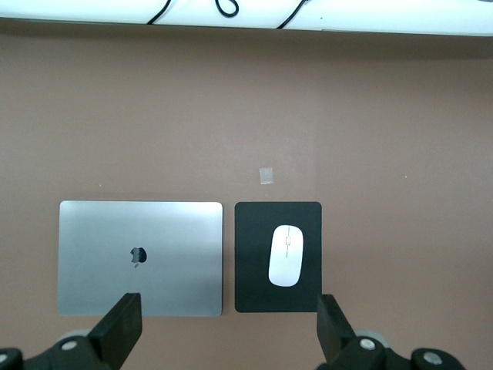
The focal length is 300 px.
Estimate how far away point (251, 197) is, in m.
0.566
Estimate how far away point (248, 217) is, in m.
0.564
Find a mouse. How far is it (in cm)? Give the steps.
Pixel: (286, 248)
Endpoints: (282, 286), (289, 225)
Apparent span = sqrt((289 - 282)**2 + (286 - 225)**2) = 61 px
Real span ~ 11.5 cm
Depth = focal length * real span / apparent span = 300 * 11.5 / 61 = 56.6 cm
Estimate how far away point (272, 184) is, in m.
0.567
